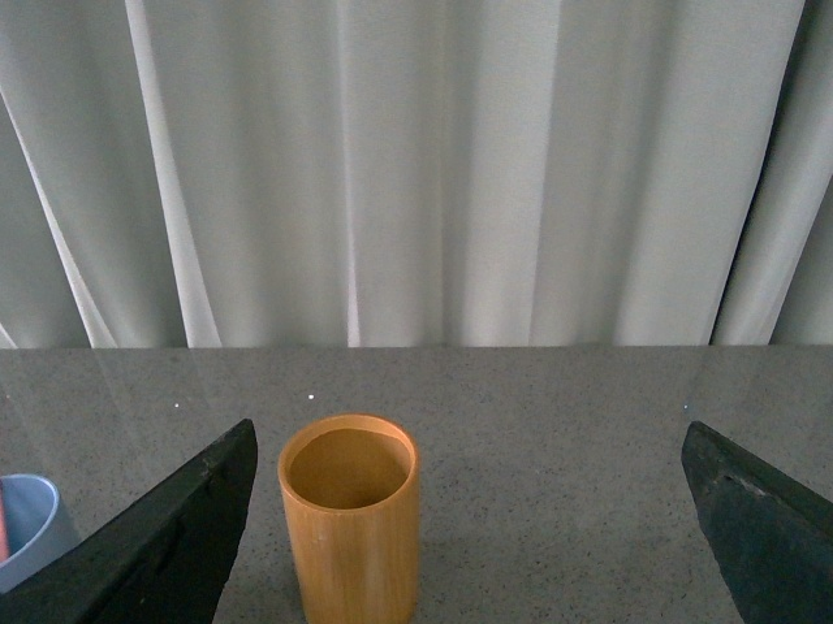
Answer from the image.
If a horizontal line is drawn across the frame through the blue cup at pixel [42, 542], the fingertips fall above it.
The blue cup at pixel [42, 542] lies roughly 30.7 centimeters from the fingertips.
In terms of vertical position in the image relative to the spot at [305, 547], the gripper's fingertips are further up.
